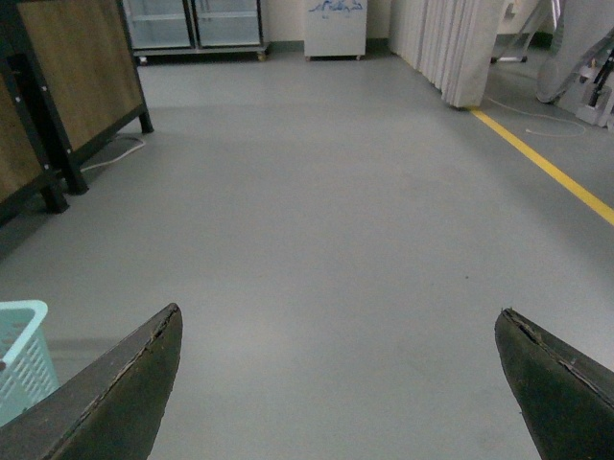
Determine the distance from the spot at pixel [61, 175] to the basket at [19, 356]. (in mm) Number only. 953
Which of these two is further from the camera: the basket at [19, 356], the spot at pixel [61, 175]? spot at pixel [61, 175]
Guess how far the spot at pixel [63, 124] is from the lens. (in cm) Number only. 121.7
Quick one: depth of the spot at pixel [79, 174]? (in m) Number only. 1.310
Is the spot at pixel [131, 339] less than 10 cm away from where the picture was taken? Yes.
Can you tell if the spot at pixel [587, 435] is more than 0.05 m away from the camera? Yes.
